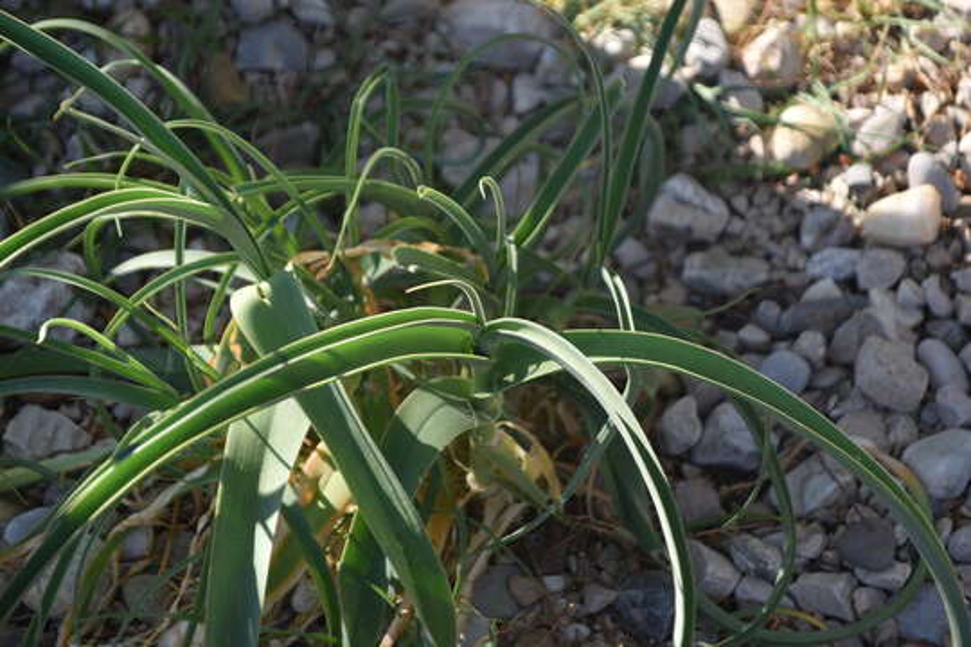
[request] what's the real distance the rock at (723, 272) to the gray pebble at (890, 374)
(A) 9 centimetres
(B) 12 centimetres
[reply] (B)
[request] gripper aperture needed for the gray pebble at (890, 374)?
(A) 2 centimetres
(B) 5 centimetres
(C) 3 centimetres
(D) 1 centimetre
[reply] (B)
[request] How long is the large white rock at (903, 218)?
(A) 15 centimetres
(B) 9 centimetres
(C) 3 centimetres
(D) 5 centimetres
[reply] (D)
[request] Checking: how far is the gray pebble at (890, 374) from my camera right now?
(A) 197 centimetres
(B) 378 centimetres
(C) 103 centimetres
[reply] (C)
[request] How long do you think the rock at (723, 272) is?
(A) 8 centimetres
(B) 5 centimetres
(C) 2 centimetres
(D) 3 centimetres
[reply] (B)
